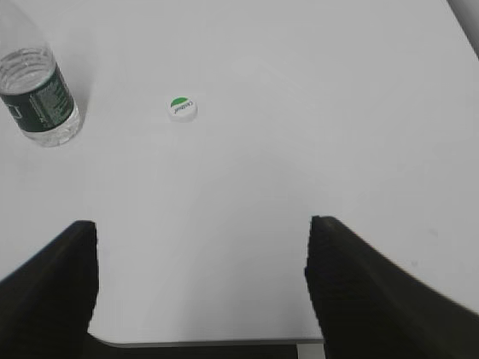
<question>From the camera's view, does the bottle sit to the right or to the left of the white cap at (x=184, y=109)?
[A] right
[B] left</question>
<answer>[B] left</answer>
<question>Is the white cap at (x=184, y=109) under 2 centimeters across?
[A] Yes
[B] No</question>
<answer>[B] No</answer>
